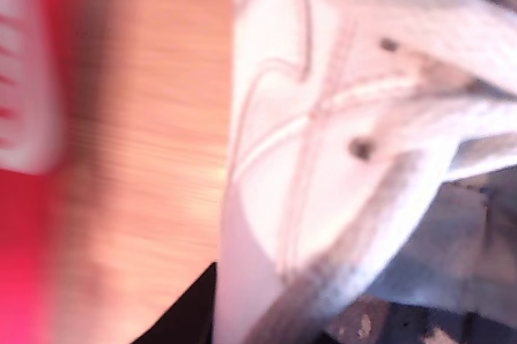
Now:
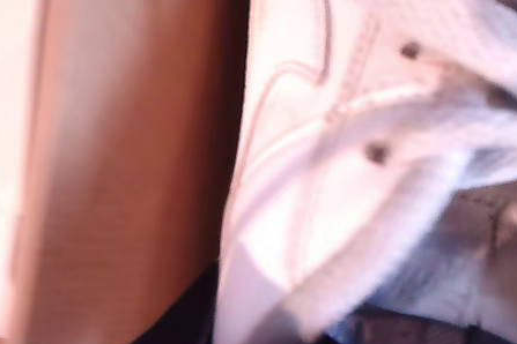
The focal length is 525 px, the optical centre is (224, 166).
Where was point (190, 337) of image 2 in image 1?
on the gripper
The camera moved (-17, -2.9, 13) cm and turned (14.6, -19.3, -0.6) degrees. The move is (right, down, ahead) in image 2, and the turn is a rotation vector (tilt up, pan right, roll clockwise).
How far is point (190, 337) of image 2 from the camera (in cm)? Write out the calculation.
Match in image 1: it moves with the camera, so can't triangulate
Estimated depth ≈ 9.2 cm
